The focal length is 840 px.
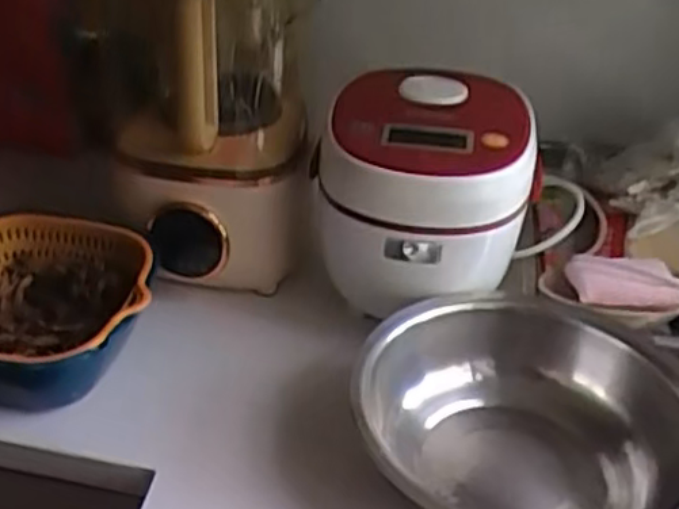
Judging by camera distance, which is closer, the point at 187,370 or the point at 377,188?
the point at 377,188

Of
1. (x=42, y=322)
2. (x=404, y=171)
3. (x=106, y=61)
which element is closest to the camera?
(x=404, y=171)

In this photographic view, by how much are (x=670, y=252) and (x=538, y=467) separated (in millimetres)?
313

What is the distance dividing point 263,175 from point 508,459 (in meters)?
0.359

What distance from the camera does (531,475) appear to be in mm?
778

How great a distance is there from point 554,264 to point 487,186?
10.72 inches

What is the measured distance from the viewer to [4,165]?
1.171 meters

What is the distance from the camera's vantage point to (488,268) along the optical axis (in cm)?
83.9

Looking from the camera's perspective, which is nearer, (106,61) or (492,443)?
(492,443)

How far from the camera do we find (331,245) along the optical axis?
0.837 metres

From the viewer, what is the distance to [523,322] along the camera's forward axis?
32.56 inches

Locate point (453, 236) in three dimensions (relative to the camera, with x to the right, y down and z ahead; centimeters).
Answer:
(10.1, -1.7, 78.2)

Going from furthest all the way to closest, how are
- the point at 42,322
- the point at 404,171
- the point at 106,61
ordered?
the point at 106,61 → the point at 42,322 → the point at 404,171

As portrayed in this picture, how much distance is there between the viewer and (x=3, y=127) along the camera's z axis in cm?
113.2

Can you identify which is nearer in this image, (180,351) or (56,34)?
(180,351)

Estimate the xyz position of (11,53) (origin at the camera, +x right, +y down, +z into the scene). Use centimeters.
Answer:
(-40.8, -25.2, 99.6)

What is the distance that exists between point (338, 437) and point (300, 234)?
0.668ft

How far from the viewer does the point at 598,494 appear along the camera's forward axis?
73.6 cm

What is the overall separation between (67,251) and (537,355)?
1.637 ft

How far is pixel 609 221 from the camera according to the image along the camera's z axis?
106.8 cm

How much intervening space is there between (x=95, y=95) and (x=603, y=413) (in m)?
0.666

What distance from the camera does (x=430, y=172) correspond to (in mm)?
763

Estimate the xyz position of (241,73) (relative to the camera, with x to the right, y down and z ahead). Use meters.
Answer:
(-0.116, -0.214, 0.984)
